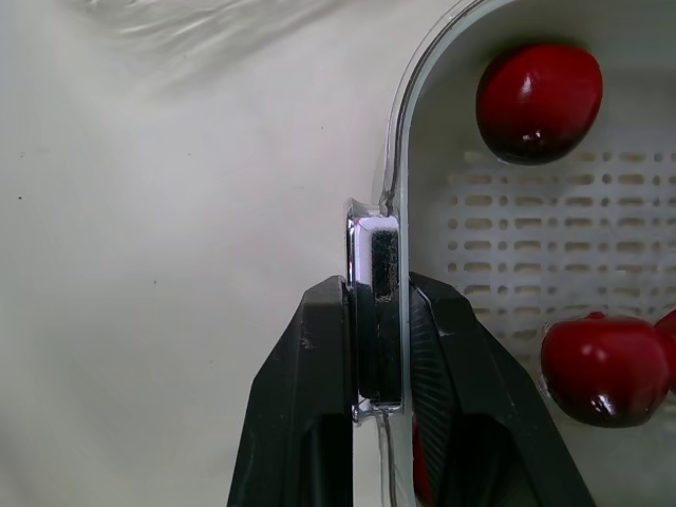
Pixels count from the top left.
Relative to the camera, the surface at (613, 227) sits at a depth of 13.5 cm.
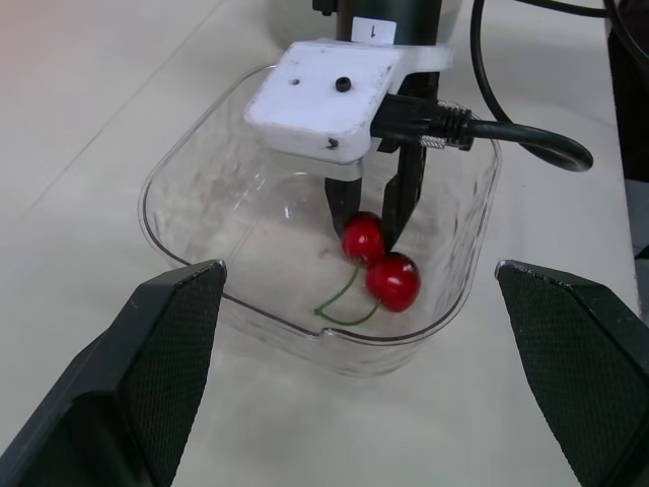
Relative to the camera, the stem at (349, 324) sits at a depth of 22.3 cm.
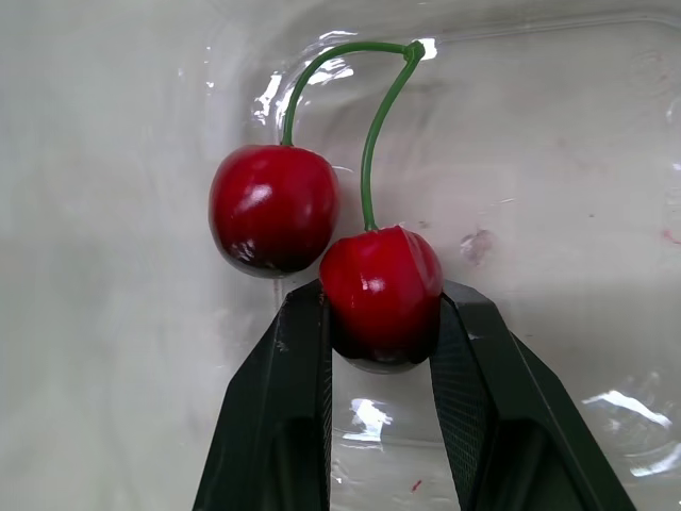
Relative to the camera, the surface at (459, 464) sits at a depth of 7.4 cm.
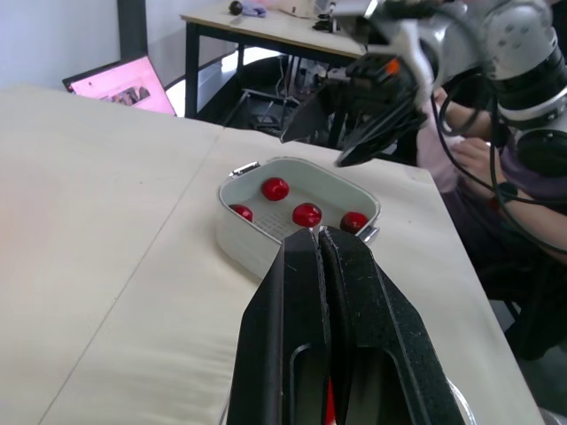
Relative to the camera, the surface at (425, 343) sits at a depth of 5.9 cm.
